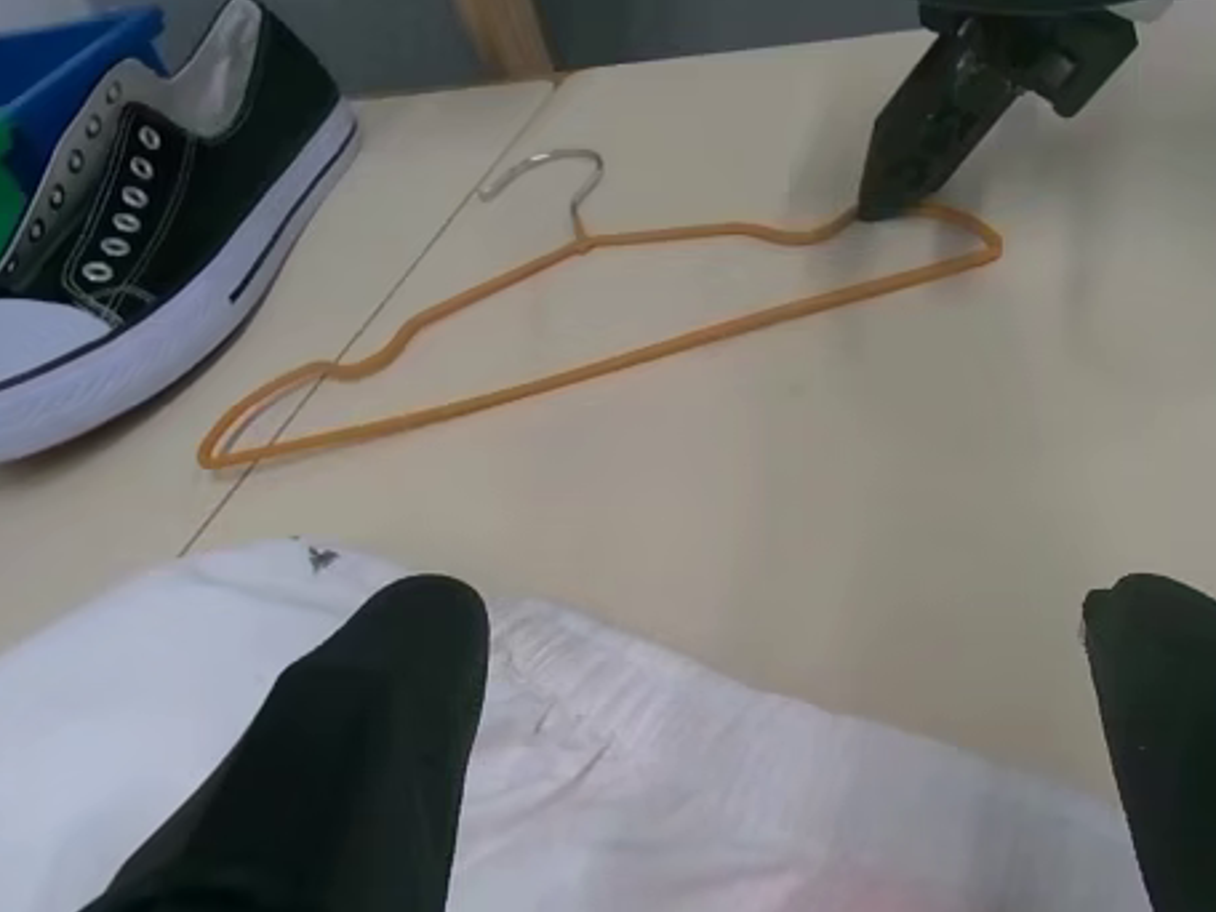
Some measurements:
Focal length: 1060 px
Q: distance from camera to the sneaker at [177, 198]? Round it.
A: Approximately 44 centimetres.
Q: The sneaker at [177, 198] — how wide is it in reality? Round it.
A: Approximately 10 centimetres.
